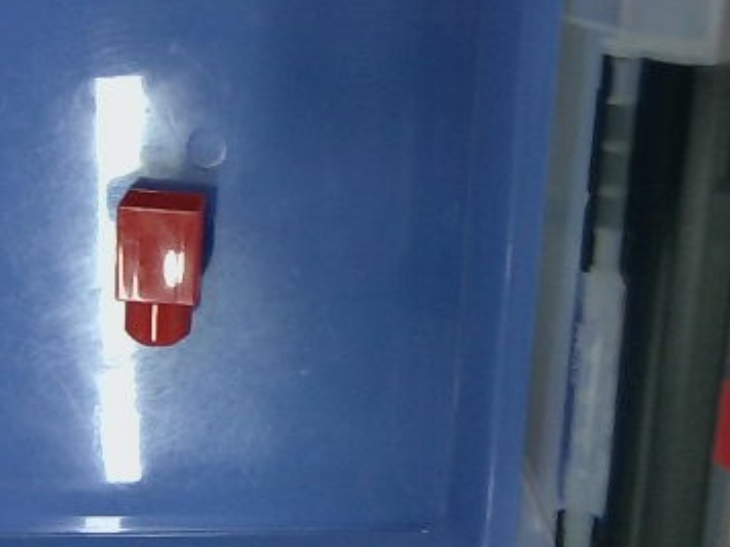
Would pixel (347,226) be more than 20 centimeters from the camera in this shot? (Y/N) Y.
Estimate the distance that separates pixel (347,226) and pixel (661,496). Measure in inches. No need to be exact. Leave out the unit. 8
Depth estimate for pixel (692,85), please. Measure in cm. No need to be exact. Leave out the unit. 21
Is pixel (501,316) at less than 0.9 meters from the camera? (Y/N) Y.
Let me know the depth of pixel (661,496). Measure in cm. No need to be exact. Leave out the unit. 24
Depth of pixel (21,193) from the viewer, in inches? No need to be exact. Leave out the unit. 15
